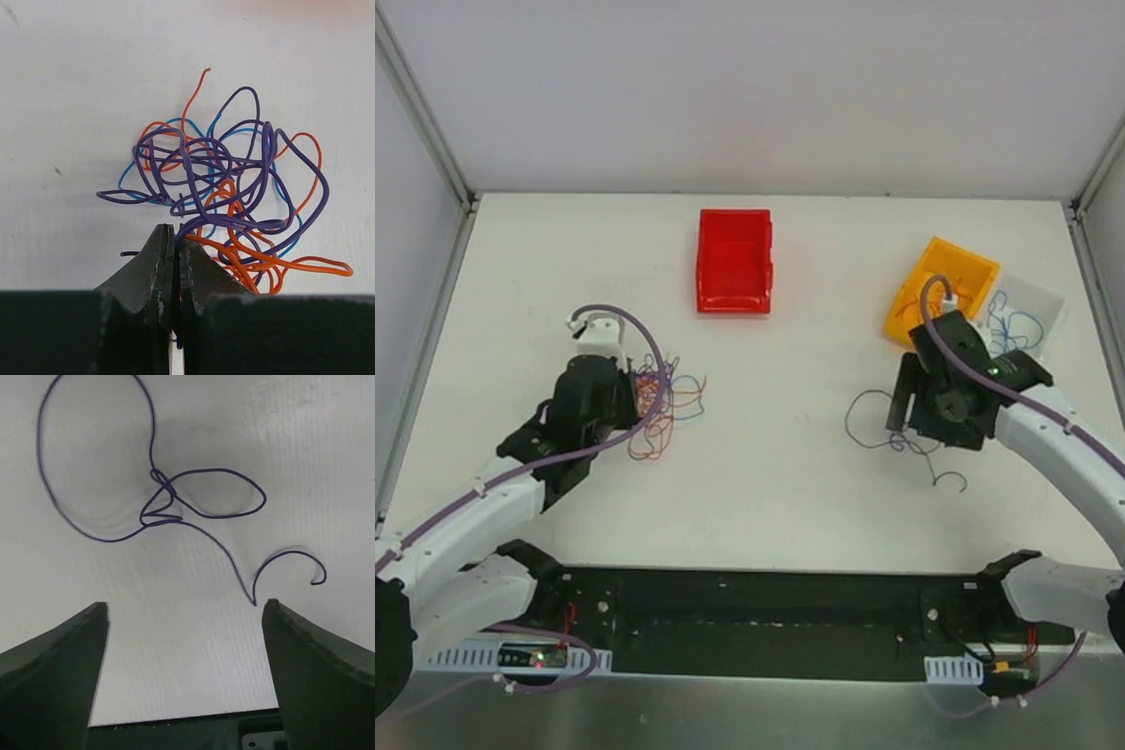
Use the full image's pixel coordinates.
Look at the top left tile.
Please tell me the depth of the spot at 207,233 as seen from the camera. 24.2 cm
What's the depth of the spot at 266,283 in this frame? 24.2 cm
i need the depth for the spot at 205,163 24.1 cm
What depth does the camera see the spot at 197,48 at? 25.7 cm
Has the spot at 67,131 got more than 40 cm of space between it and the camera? no
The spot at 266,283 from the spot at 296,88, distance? 14.9 cm
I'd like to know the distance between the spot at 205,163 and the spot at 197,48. 8.9 cm
